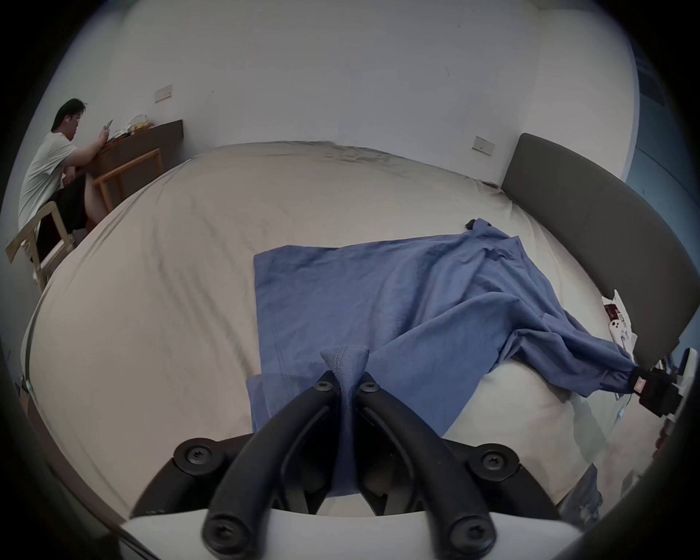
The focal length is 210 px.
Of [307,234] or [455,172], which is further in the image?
[455,172]

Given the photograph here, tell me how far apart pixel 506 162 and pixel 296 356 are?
1.74 m

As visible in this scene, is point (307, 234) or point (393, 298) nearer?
point (393, 298)

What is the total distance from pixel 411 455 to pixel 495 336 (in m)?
0.24

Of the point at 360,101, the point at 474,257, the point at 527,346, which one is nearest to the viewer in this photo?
the point at 527,346

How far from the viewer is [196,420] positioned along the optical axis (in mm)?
130

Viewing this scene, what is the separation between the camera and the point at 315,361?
0.18 m

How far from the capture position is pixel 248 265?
0.28 m

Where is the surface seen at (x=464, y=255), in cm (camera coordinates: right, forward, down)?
(20.0, 32.8, -4.5)

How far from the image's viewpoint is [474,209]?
0.64 m

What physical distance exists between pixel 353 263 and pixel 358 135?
109.8cm

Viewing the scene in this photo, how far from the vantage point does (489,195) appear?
2.940 ft

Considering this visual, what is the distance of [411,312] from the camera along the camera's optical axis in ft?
0.75

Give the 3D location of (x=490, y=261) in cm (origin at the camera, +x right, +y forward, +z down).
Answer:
(27.2, 34.2, -3.8)

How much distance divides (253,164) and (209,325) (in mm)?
680

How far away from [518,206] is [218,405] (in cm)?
148.3

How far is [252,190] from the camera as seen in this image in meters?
0.47

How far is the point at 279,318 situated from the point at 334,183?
46.9 cm

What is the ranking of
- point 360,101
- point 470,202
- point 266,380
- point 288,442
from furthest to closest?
point 360,101 → point 470,202 → point 266,380 → point 288,442

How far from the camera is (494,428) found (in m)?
0.15

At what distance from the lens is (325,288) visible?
0.861 feet

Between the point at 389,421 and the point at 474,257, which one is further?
the point at 474,257

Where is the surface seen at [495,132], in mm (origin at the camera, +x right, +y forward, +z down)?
(972, 920, -998)
